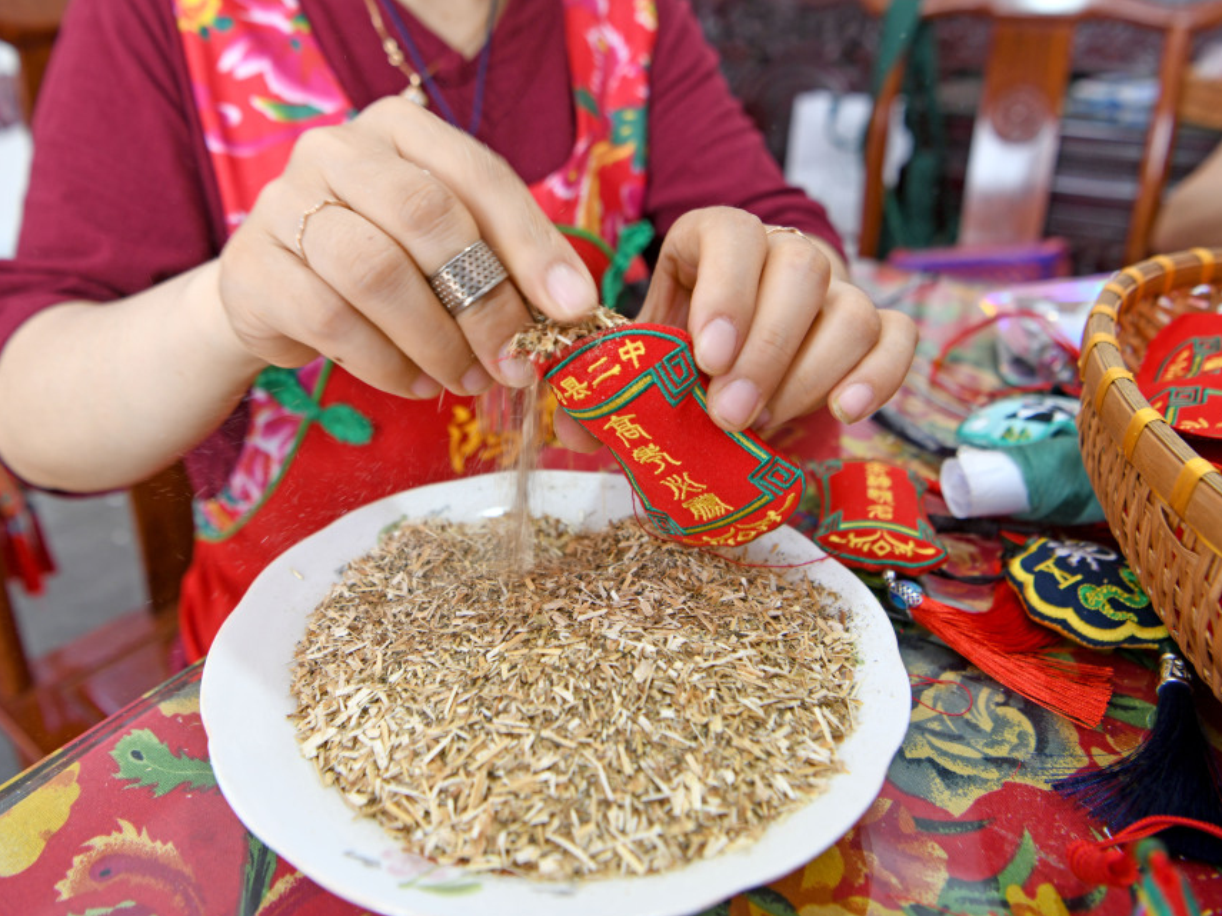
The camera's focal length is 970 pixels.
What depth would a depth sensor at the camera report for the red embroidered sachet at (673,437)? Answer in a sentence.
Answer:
Its depth is about 335 mm.
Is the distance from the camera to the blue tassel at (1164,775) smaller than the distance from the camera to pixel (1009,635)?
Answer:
yes
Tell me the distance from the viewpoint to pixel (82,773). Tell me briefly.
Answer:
301 mm.
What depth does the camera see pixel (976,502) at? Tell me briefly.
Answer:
Somewhere near 404 mm.
